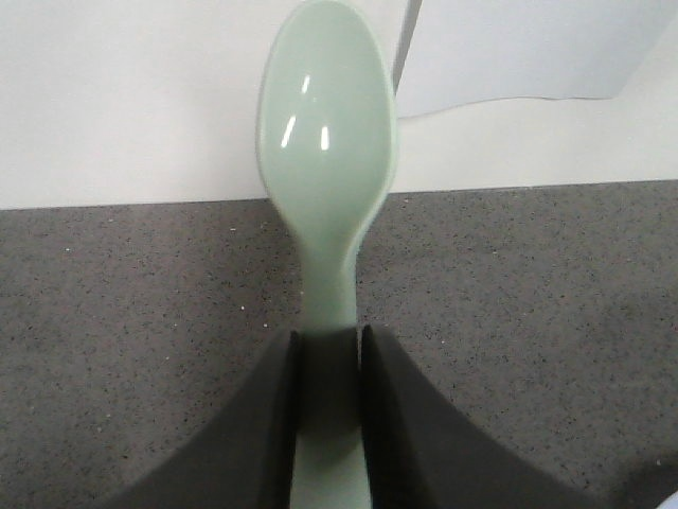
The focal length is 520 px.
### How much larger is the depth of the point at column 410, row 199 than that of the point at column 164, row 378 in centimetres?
The point at column 410, row 199 sits deeper in the scene than the point at column 164, row 378, by 12.2 centimeters.

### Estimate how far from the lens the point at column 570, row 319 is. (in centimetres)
The z-distance from the camera to the point at column 570, row 319 is 44.3 centimeters.

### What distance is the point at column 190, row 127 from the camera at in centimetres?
Looking through the camera, the point at column 190, row 127 is about 43.2 centimeters away.

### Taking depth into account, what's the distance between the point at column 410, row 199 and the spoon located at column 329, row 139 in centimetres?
In the real scene, the point at column 410, row 199 and the spoon located at column 329, row 139 are separated by 38.8 centimeters, point to point.

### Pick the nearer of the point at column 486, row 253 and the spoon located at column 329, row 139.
Of the point at column 486, row 253 and the spoon located at column 329, row 139, the lower depth value goes to the spoon located at column 329, row 139.

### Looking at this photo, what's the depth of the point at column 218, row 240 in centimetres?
From where the picture was taken, the point at column 218, row 240 is about 47.7 centimeters away.

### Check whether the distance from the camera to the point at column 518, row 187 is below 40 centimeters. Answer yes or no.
No.

